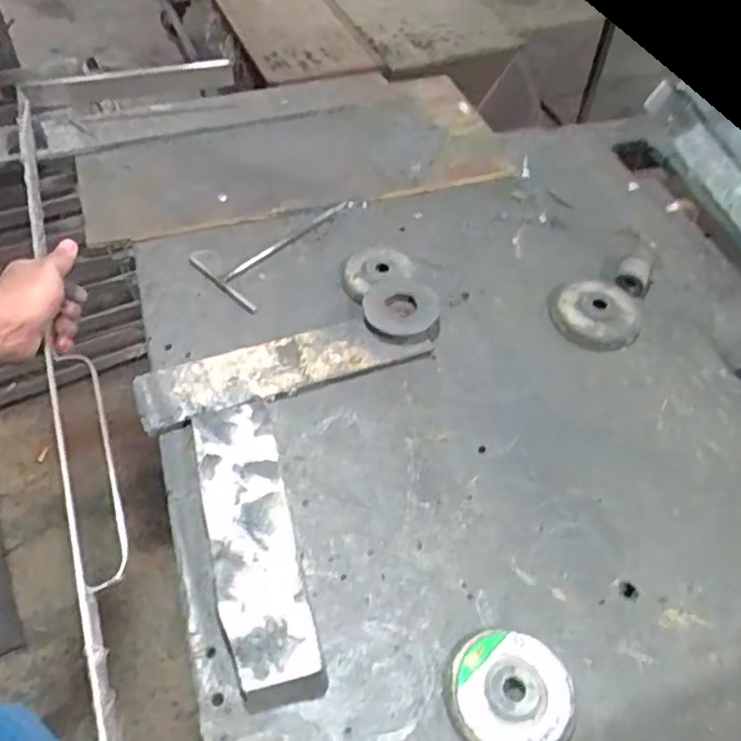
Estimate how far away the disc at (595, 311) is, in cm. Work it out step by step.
Endpoints: (550, 315), (642, 315)
True size ~ 8.9 cm
Size in pixels = 642 - 550 = 92 px
Focal length ~ 710 px
Depth = focal length * true size / size in pixels = 710 * 8.9 / 92 = 68.7 cm
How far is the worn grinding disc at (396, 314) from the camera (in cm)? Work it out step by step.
Endpoints: (362, 310), (439, 310)
True size ~ 7.2 cm
Size in pixels = 439 - 362 = 77 px
Depth = focal length * true size / size in pixels = 710 * 7.2 / 77 = 66.4 cm
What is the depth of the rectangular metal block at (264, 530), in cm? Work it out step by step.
Endpoints: (223, 410), (281, 685)
True size ~ 21.1 cm
Size in pixels = sqrt((281 - 223)**2 + (685 - 410)**2) = 281 px
Depth = focal length * true size / size in pixels = 710 * 21.1 / 281 = 53.3 cm
